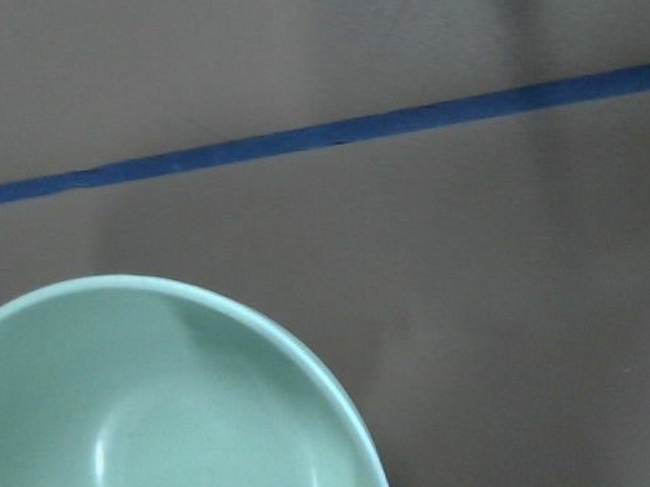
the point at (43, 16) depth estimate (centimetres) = 29.2
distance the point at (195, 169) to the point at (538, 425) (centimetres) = 18.4
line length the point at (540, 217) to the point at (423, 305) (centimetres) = 6.0
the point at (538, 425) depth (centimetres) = 24.2
